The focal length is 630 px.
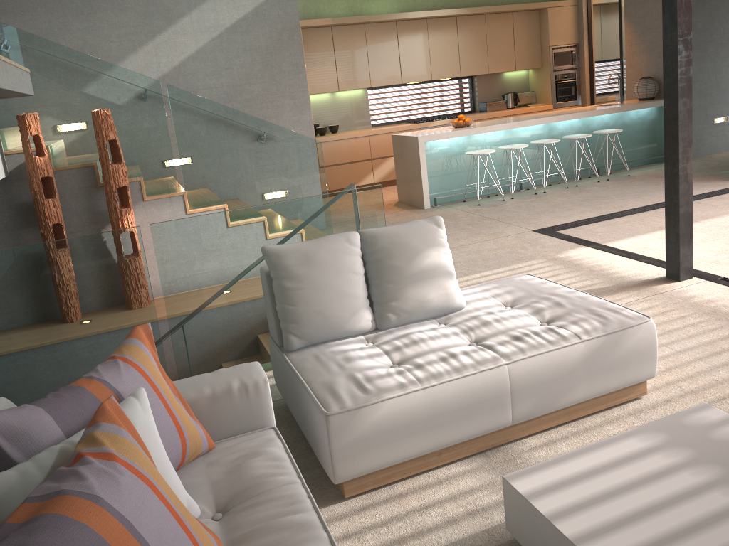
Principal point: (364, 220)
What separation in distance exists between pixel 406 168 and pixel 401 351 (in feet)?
17.8

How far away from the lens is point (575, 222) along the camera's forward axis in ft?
20.6

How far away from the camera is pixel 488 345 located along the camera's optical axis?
273 centimetres

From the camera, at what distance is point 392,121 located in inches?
410

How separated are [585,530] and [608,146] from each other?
7.80m

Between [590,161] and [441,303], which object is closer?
[441,303]

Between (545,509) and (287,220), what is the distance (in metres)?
2.13

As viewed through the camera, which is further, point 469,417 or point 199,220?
point 199,220

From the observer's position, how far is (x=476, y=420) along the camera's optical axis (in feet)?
8.35

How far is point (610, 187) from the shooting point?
7.79m

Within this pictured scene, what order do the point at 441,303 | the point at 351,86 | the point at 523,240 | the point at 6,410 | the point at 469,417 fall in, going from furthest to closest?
the point at 351,86 → the point at 523,240 → the point at 441,303 → the point at 469,417 → the point at 6,410

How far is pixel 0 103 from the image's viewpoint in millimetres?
4817

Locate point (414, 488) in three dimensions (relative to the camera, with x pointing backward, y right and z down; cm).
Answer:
(-247, 20, 105)

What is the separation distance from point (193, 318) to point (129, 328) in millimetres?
336

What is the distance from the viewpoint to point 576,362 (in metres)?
2.69

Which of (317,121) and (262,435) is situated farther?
(317,121)

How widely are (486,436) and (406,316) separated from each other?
0.69 m

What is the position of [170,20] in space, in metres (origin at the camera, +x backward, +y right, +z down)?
(-6.39, -1.97, -2.03)

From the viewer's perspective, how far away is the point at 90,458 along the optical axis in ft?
4.52

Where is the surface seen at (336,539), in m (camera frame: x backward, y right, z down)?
(-2.24, -0.10, 1.14)

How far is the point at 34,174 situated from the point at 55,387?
207 cm

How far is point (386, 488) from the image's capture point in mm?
2486

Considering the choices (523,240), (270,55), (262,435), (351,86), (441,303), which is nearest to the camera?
(262,435)
